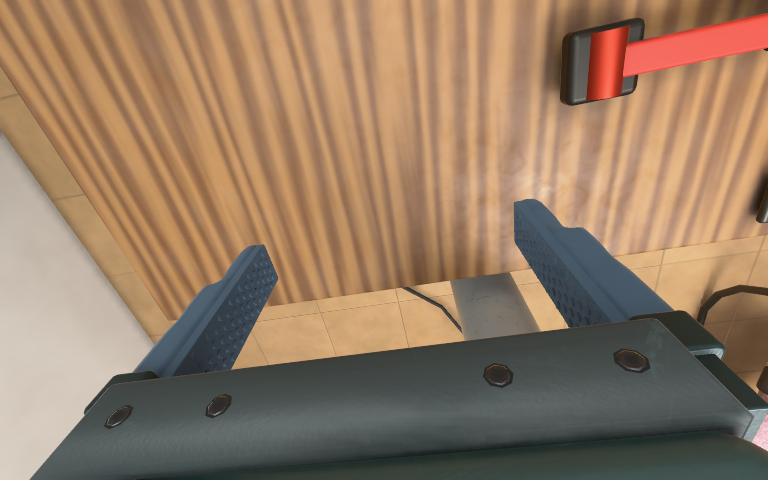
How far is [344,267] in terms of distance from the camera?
20.12 inches

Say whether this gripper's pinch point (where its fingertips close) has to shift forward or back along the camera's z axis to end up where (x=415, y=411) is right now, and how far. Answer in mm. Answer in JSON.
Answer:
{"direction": "back", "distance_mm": 99}

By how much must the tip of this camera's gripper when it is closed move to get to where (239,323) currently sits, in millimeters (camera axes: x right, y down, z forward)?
(-55, 30, -27)

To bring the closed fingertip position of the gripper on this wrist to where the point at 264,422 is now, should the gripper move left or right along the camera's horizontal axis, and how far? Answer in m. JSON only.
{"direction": "left", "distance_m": 0.022}

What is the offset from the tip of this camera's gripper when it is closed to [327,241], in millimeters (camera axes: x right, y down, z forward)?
(-84, 1, 337)

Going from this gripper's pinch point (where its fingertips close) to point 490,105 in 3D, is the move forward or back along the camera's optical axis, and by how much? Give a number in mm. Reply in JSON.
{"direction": "forward", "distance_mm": 243}

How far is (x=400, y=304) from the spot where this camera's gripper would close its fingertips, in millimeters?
1337

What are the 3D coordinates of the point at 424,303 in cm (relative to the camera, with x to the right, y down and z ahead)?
(17.5, 27.4, 145.2)

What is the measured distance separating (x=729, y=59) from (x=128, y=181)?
735mm

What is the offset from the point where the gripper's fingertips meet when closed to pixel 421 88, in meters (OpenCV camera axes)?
(0.042, -0.176, 0.236)

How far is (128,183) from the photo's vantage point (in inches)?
17.94

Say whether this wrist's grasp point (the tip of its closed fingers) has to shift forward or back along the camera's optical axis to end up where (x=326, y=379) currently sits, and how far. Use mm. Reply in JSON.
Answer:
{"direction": "back", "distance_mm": 90}

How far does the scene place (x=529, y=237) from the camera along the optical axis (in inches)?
4.92

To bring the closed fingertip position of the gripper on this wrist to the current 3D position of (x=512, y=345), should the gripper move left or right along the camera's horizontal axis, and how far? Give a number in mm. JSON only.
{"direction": "right", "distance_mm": 22}

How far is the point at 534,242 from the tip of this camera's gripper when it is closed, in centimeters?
6.1

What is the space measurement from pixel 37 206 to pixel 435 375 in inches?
67.80

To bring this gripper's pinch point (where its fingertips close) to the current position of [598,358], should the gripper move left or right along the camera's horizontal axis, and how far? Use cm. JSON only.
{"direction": "right", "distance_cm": 3.3}

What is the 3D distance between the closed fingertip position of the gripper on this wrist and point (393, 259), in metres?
0.35

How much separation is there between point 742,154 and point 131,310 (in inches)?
77.70

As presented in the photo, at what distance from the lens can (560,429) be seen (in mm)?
47
